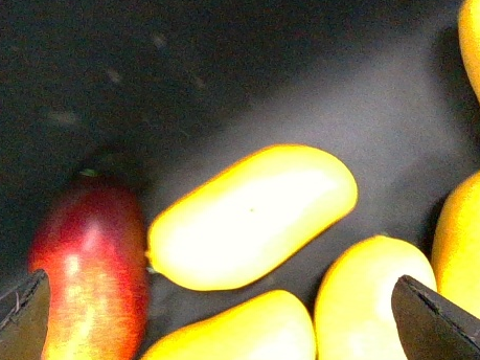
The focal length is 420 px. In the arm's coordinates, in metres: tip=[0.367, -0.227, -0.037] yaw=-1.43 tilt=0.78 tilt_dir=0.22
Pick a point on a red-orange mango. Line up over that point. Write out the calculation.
Red-orange mango: at (92, 294)
Going straight down, the gripper lands at: (217, 296)
Gap right in the image ~ -0.063 m
Gap up in the image ~ -0.001 m
Image right, in the arm's axes = (cos(yaw), sin(yaw)) = (cos(-1.43), sin(-1.43)) = (0.140, -0.990)
Image up, in the arm's axes = (-sin(yaw), cos(yaw)) = (0.990, 0.140)
Move = gap right * image right + gap up * image up = -0.063 * (0.140, -0.990) + (-0.001) * (0.990, 0.140) = (-0.010, 0.062) m
New position = tip + move = (0.367, -0.227) + (-0.010, 0.062) = (0.357, -0.165) m
Distance to move = sqrt((-0.010)**2 + 0.062**2) = 0.063 m
Already lined up (within 0.02 m)? 0.063 >= 0.02, so no
